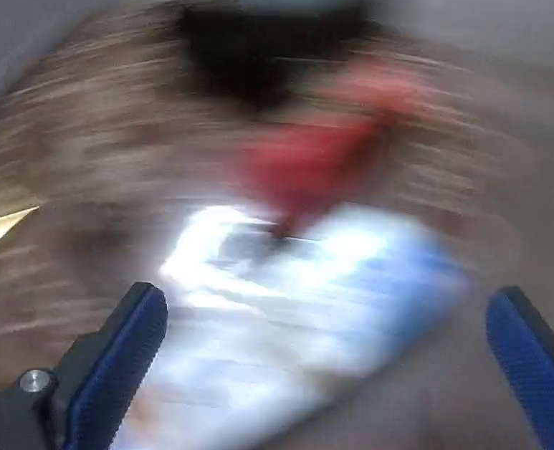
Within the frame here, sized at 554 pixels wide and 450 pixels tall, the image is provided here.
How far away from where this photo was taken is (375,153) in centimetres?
21.0

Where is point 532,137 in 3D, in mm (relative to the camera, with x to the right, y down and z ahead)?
(140, -45, 210)

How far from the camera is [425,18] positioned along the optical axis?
0.283 m

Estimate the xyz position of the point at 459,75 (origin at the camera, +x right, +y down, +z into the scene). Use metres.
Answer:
(0.111, -0.090, 0.243)

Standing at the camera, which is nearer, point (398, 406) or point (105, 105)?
point (398, 406)

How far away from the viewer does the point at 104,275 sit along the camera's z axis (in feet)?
0.634

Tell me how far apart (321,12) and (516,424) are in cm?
24.0

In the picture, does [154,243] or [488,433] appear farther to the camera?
[154,243]

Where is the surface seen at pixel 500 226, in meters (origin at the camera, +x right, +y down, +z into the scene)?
(0.101, 0.003, 0.184)

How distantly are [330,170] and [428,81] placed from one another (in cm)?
10.7

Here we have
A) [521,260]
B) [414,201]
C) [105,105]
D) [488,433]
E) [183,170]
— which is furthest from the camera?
[105,105]

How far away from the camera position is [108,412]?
78mm

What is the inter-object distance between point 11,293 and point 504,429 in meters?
0.225

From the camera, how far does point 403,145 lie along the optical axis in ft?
0.709

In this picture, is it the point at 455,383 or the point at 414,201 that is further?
the point at 414,201

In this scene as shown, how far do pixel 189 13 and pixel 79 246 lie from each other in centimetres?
14.8

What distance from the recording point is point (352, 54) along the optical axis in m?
0.263

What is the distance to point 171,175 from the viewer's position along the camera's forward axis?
0.728 feet

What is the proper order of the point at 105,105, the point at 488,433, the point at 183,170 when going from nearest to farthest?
1. the point at 488,433
2. the point at 183,170
3. the point at 105,105

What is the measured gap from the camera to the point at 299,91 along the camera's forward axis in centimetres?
24.9

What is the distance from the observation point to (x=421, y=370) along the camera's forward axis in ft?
0.507

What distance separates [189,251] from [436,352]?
11.0 cm

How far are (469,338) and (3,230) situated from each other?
0.779 feet
